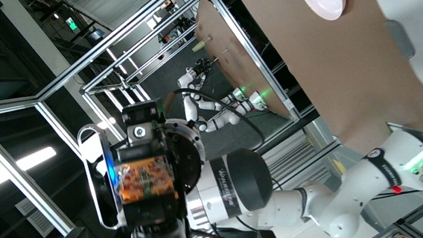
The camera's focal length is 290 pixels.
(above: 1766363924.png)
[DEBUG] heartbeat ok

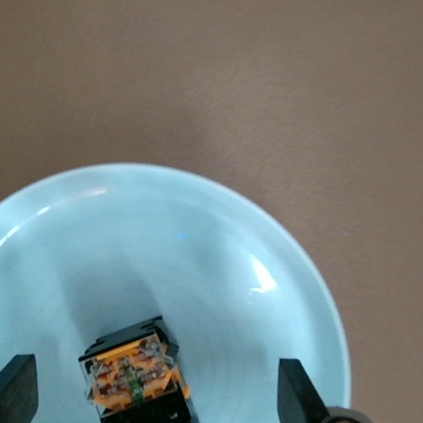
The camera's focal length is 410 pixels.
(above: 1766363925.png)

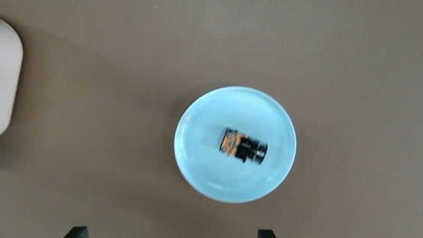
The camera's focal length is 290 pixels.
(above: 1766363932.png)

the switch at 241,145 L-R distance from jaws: Right by 8.2 centimeters.
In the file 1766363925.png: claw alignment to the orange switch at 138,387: Left by 0.8 centimeters and down by 0.2 centimeters.
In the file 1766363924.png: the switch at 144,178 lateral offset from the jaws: Left by 3.1 centimeters.
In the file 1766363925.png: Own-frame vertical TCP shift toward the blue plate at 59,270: Up.
